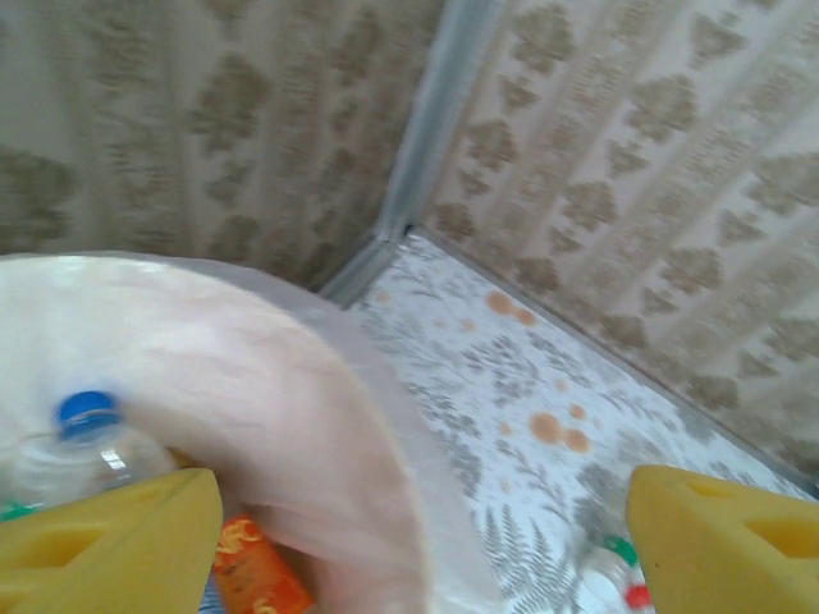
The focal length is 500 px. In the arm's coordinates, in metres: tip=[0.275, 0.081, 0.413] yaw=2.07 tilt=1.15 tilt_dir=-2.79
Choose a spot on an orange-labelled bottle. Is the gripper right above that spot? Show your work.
Orange-labelled bottle: at (257, 573)
Going straight down, the gripper lands: below the image
Error right in the image ≈ -0.023 m
Error up in the image ≈ 0.034 m
Image right, in the arm's axes = (cos(yaw), sin(yaw)) = (cos(2.07), sin(2.07)) = (-0.479, 0.878)
Image up, in the arm's axes = (-sin(yaw), cos(yaw)) = (-0.878, -0.479)
Move = error right × image right + error up × image up = -0.023 × (-0.479, 0.878) + 0.034 × (-0.878, -0.479) = (-0.019, -0.036) m
Goal = tip + move = (0.275, 0.081) + (-0.019, -0.036) = (0.256, 0.045) m
Distance to move = √((-0.019)² + (-0.036)²) = 0.041 m
Lined up (within 0.02 m)? 0.041 ≥ 0.02, so no
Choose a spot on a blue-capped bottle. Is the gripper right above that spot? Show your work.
Blue-capped bottle: at (86, 440)
Going straight down, the gripper lands: below the image
Error right in the image ≈ -0.133 m
Error up in the image ≈ 0.088 m
Image right, in the arm's axes = (cos(yaw), sin(yaw)) = (cos(2.07), sin(2.07)) = (-0.479, 0.878)
Image up, in the arm's axes = (-sin(yaw), cos(yaw)) = (-0.878, -0.479)
Move = error right × image right + error up × image up = -0.133 × (-0.479, 0.878) + 0.088 × (-0.878, -0.479) = (-0.014, -0.159) m
Goal = tip + move = (0.275, 0.081) + (-0.014, -0.159) = (0.261, -0.078) m
Distance to move = √((-0.014)² + (-0.159)²) = 0.160 m
Lined up (within 0.02 m)? 0.160 ≥ 0.02, so no
